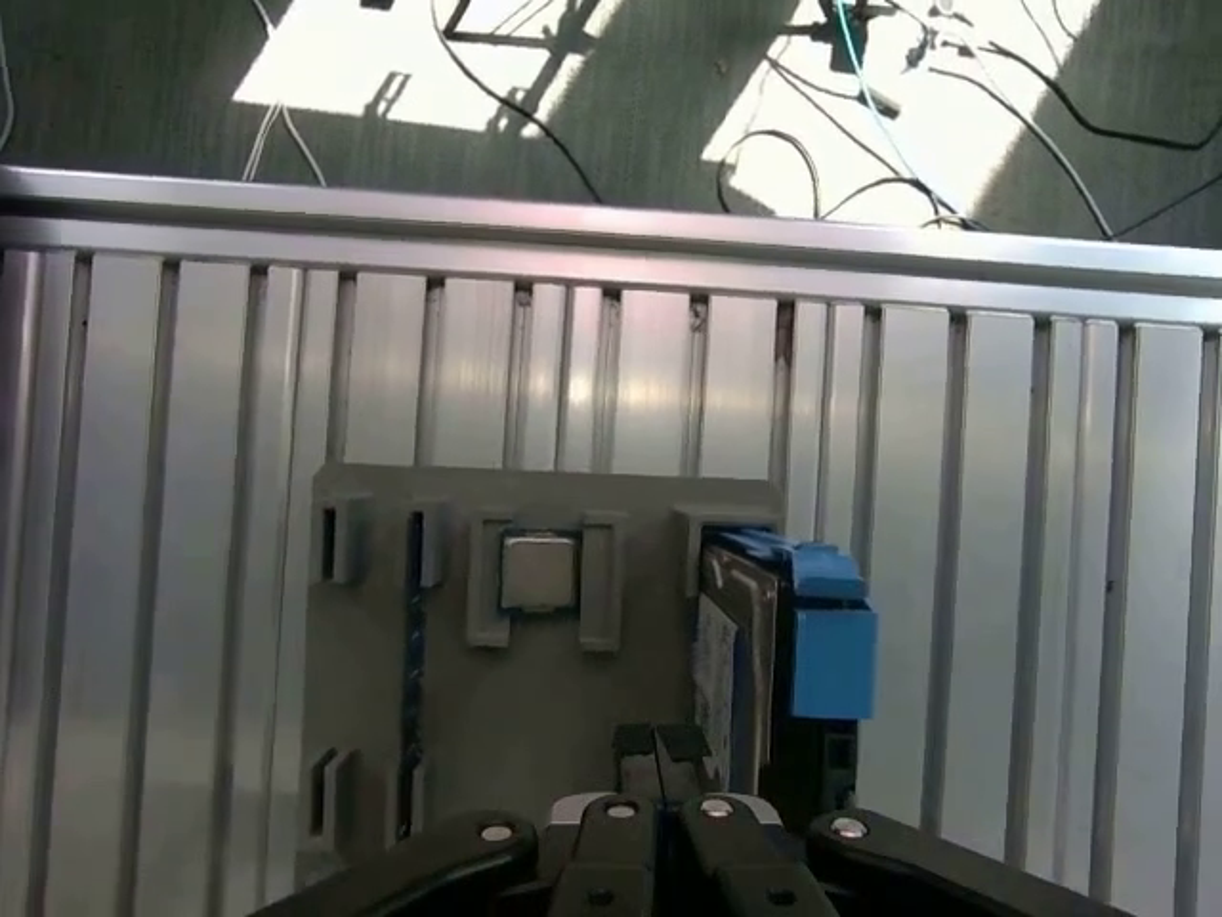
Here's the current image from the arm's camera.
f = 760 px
From the camera, how far is the holder at (x=382, y=736), in inches?
=> 12.9 in.
From the camera, how far is the small square silver chip at (x=539, y=568), in inches?
=> 12.7 in.
From the camera, how far is the disk at (x=751, y=642), in inches?
=> 8.1 in.
Give your best guess for how wide the small square silver chip at (x=539, y=568) is. Use inches.
=> 1.2 in.
